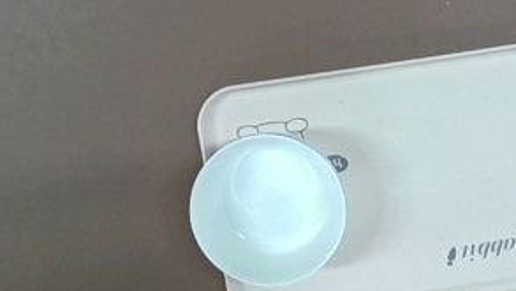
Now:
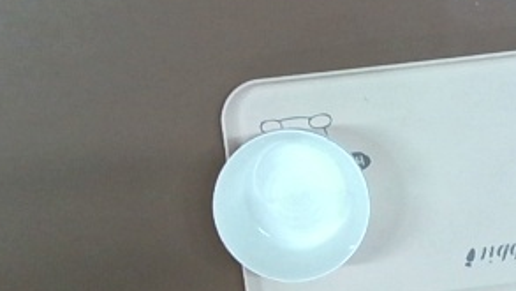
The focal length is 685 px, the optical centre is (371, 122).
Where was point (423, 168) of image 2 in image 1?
[401, 168]
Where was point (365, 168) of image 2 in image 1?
[342, 170]
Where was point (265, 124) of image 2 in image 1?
[241, 130]
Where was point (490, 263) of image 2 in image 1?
[471, 261]
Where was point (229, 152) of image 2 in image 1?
[206, 159]
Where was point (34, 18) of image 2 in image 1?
[9, 32]
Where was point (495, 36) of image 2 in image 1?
[468, 34]
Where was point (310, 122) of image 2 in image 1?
[287, 126]
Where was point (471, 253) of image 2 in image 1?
[452, 251]
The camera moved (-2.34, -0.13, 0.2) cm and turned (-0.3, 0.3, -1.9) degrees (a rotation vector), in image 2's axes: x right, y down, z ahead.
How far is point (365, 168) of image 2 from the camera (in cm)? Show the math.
Match in image 1: (342, 170)
Lens distortion: small
With the camera's turn undone = (342, 170) rotated by (0.3, -0.3, 1.9) degrees = (337, 165)
Shift in x = 337 − 365 = -28 px
Pixels from centre = 337 − 371 = -34 px
Depth = (focal length × move right − pixels from centre × move ahead) / shift = (685 × (-2.34) − (-34) × 0.2) / (-28) = (-1602.9 − (-6.8)) / (-28) = -1596.1 / (-28) = 57.0 cm
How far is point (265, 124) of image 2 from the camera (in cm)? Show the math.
Match in image 1: (241, 130)
Lens distortion: small
With the camera's turn undone = (241, 130) rotated by (0.3, -0.3, 1.9) degrees = (237, 122)
Shift in x = 237 − 265 = -28 px
Pixels from centre = 237 − 371 = -134 px
Depth = (focal length × move right − pixels from centre × move ahead) / shift = (685 × (-2.34) − (-134) × 0.2) / (-28) = (-1602.9 − (-26.8)) / (-28) = -1576.1 / (-28) = 56.3 cm
